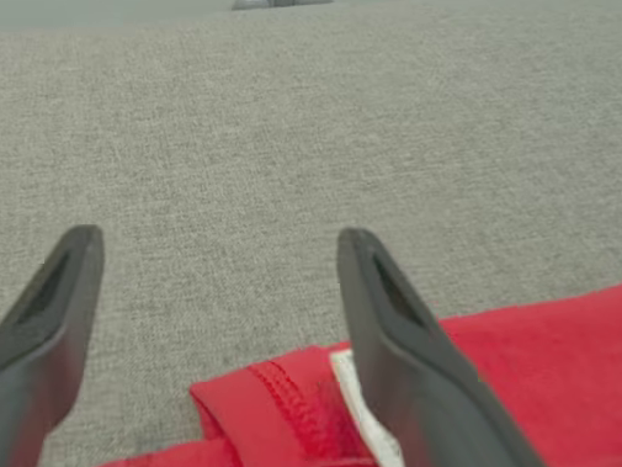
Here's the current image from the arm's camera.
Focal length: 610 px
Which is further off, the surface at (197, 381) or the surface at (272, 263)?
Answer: surface at (272, 263)
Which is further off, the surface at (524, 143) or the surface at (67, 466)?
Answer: surface at (524, 143)
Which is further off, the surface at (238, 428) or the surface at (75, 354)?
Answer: surface at (238, 428)
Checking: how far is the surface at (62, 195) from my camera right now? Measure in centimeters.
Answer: 19.4
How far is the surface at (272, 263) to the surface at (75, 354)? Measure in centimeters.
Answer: 10.5
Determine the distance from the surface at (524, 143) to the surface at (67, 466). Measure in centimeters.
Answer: 19.4
